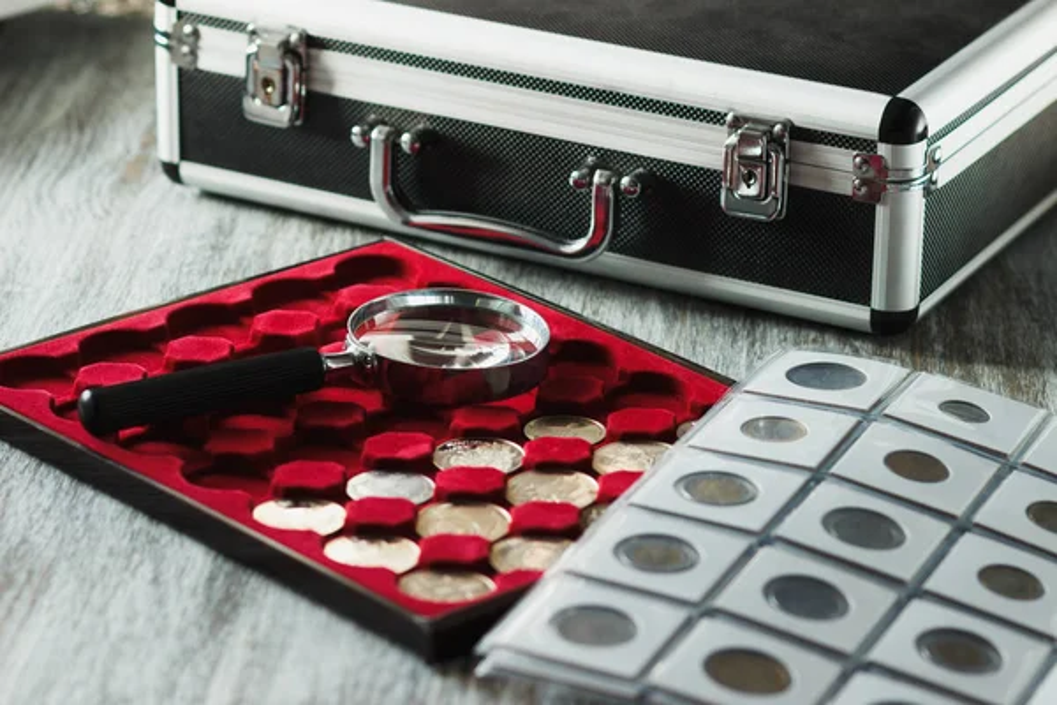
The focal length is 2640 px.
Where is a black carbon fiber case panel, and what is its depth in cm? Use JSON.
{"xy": [539, 189], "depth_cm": 110.1}
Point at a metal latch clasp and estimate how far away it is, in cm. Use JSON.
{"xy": [756, 168], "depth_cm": 103.4}
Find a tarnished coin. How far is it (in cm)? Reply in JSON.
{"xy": [374, 552], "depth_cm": 86.9}
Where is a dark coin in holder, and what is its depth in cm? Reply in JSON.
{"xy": [594, 626], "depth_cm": 79.3}
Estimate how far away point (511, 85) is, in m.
1.08
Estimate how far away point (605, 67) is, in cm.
106.4
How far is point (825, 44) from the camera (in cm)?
107.6
